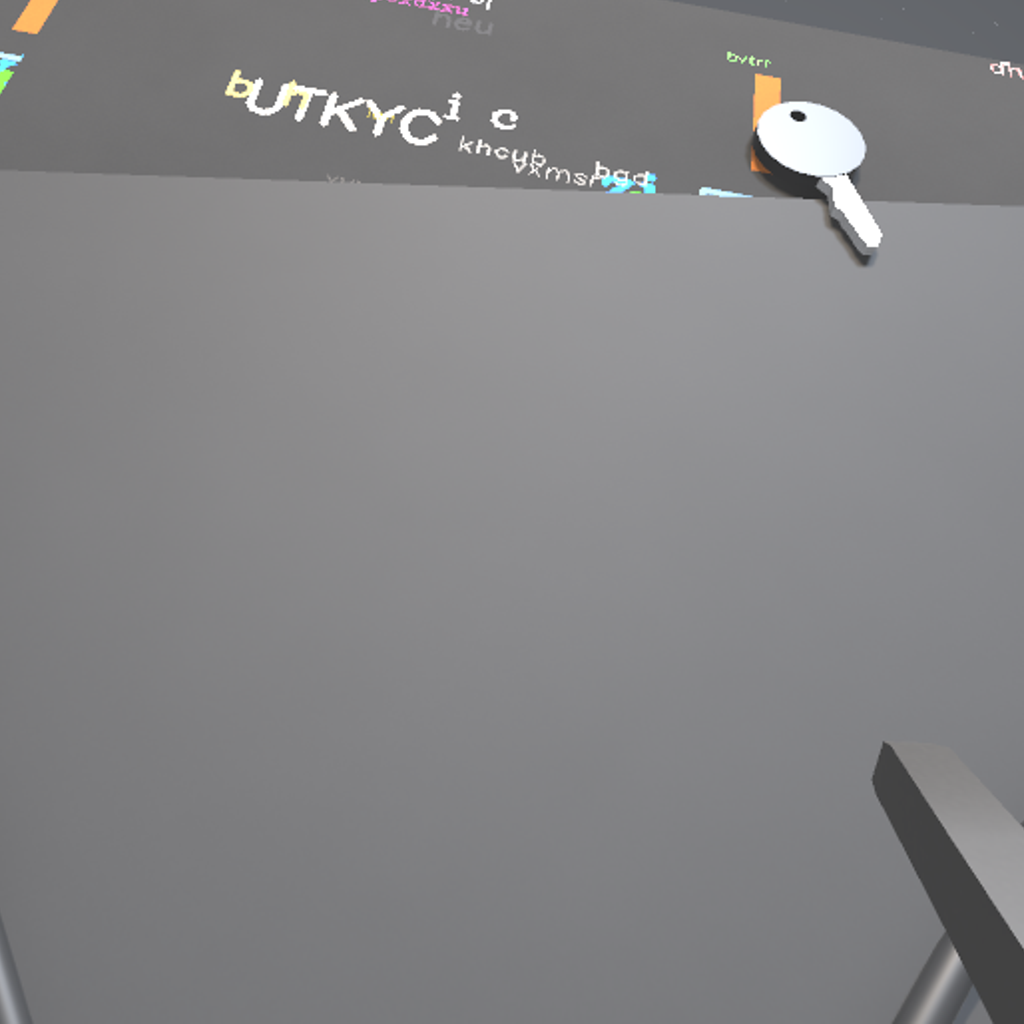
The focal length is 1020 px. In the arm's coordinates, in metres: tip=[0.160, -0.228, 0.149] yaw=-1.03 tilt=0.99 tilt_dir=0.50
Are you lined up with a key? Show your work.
Key: at (817, 160)
Where the gripper would land if lowered straight down: (372, 845)
Gap right in the picture ≈ 0.097 m
Gap up in the picture ≈ 0.158 m
Picture right, in the arm's axes = (cos(yaw), sin(yaw)) = (cos(-1.03), sin(-1.03)) = (0.515, -0.857)
Picture up, in the arm's axes = (-sin(yaw), cos(yaw)) = (0.857, 0.515)
Move = gap right × picture right + gap up × picture up = 0.097 × (0.515, -0.857) + 0.158 × (0.857, 0.515) = (0.185, -0.002) m
Goal = tip + move = (0.160, -0.228) + (0.185, -0.002) = (0.345, -0.230) m
Distance to move = √(0.185² + (-0.002)²) = 0.185 m
Lined up (within 0.02 m)? 0.185 ≥ 0.02, so no
